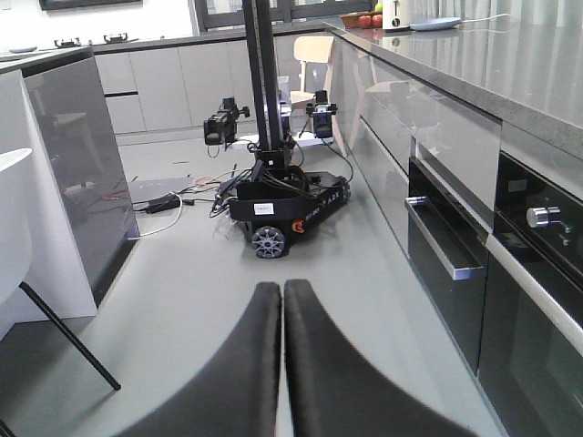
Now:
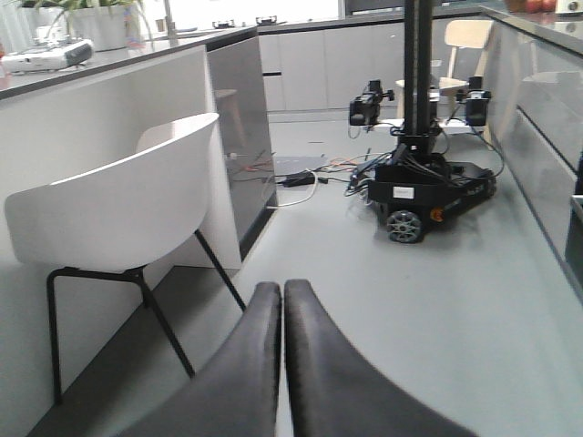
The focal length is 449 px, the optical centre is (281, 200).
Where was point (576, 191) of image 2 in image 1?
[409, 193]
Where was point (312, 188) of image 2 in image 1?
[178, 211]
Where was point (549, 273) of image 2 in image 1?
[400, 270]
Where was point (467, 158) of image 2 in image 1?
[323, 168]
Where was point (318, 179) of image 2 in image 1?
[183, 202]
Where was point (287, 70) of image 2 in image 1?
[143, 89]
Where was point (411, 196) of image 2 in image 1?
[271, 211]
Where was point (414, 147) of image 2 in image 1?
[271, 162]
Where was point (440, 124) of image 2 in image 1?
[294, 137]
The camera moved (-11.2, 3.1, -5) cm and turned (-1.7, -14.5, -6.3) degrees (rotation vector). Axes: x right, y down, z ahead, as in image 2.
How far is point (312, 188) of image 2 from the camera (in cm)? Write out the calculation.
Match in image 1: (178, 211)
Lens distortion: small
Without the rotation = (178, 211) rotated by (1.7, 14.5, 6.3) degrees = (293, 193)
Disparity in x = 293 - 312 = -19 px
Pixels from centre = 293 - 281 = 12 px
Depth = (focal length · move right - pixels from centre · move ahead) / disparity = (449 · (-11.2) - 12 · (-5)) / (-19) = (-5028.8 - (-60)) / (-19) = -4968.8 / (-19) = 261.5 cm
